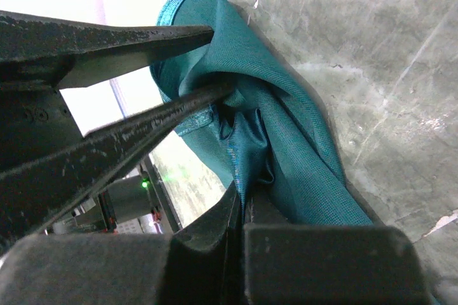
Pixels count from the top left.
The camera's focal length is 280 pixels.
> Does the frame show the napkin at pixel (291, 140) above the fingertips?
yes
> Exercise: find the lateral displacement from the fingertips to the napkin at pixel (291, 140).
right by 1.8 cm
